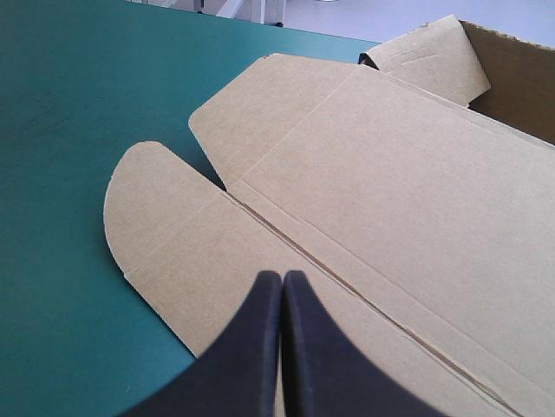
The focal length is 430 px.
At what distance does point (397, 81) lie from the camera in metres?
0.37

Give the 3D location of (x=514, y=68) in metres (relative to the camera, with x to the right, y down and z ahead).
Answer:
(0.265, -0.133, 0.481)

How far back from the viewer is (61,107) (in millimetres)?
471

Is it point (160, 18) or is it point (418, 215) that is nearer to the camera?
point (418, 215)

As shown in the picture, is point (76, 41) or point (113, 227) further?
point (76, 41)

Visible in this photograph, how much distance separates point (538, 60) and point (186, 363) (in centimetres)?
45.7

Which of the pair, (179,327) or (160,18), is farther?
(160,18)

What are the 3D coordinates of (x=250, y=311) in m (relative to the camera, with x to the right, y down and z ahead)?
(-0.006, 0.027, 0.094)

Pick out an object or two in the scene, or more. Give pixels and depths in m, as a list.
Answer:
- box [364, 192]: 0.315 m

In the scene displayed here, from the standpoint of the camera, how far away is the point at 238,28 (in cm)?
68.5

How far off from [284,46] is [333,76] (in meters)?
0.28

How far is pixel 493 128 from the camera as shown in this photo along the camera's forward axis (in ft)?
1.08

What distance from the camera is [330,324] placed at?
0.295 ft

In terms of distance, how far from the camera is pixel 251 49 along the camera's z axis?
633 millimetres

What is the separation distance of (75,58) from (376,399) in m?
0.60

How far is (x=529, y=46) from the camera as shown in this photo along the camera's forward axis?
1.506ft

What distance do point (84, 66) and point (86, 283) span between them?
343 millimetres

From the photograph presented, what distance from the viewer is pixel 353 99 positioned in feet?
1.22
